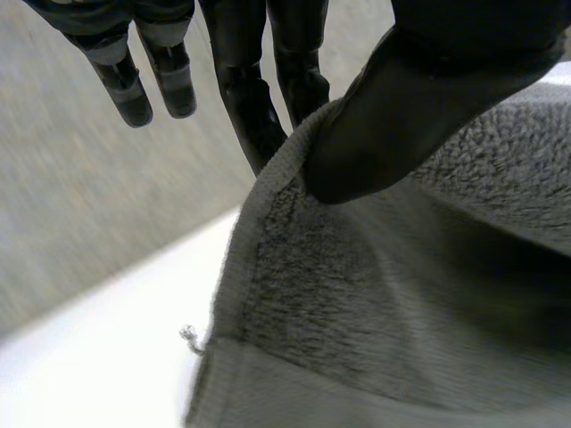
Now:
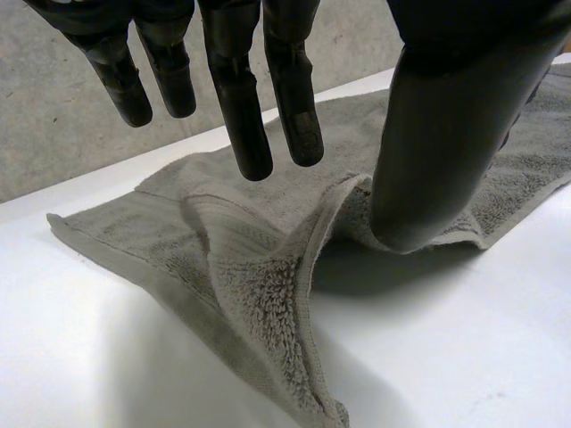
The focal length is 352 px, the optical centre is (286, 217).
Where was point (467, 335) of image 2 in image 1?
out of view
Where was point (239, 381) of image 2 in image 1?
out of view
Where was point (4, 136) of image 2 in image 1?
[113, 216]
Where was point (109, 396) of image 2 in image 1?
out of view
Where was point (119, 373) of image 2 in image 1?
out of view
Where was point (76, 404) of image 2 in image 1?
out of view
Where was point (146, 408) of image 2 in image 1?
out of view
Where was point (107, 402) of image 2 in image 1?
out of view
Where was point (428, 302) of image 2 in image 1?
out of view
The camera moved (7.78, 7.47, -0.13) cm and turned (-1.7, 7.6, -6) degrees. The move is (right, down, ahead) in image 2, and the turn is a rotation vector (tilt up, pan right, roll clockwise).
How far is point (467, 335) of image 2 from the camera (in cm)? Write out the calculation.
In image 1: out of view, so can't triangulate
Depth ≈ 16.5 cm
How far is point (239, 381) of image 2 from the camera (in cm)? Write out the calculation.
In image 1: out of view, so can't triangulate
Depth ≈ 17.0 cm
